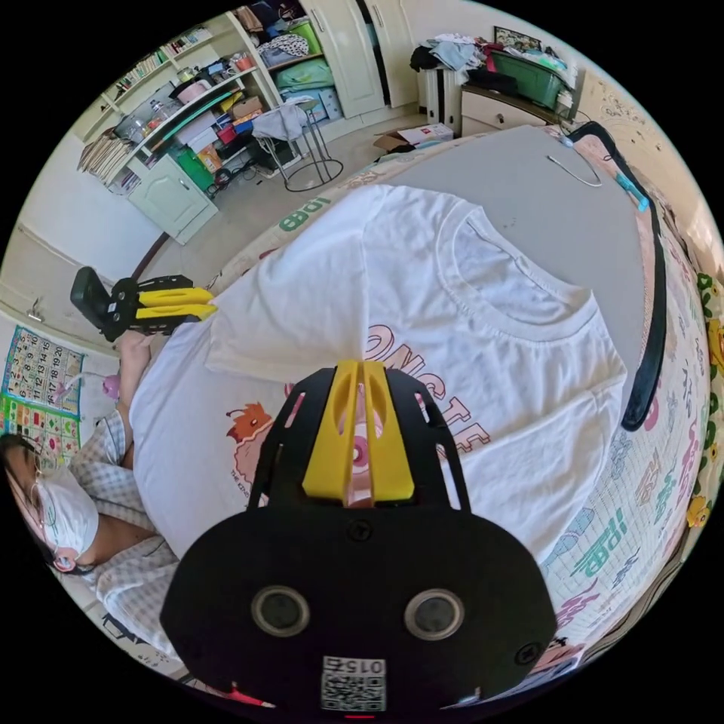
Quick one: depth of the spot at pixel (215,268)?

1185 mm

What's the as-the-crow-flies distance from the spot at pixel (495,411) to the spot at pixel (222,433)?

332 mm

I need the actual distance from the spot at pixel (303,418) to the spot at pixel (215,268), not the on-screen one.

1647 mm

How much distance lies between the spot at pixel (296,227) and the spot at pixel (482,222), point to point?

300 mm

